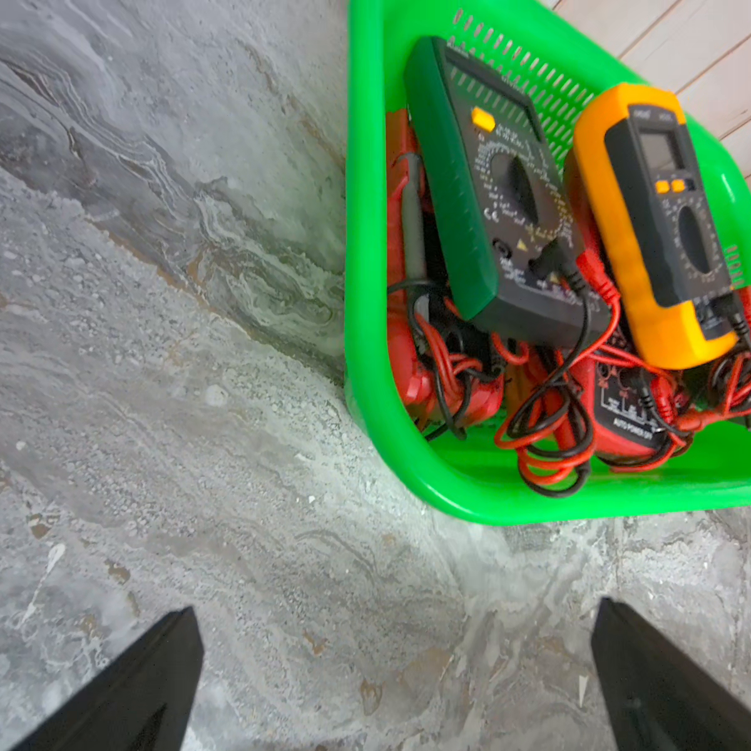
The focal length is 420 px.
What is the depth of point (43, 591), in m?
0.17
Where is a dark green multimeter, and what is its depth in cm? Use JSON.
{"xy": [501, 204], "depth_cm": 18.6}
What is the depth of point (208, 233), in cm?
22.2
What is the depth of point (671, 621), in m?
0.35
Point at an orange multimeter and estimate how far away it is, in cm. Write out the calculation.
Position in the image: (634, 152)
Edges: (613, 88), (703, 363)
Span in pixels = √((703 − 613)² + (363 − 88)²) = 289 px
Real span ≈ 13.7 cm
Depth = focal length × real span / span in pixels = 420 × 13.7 / 289 = 19.9 cm
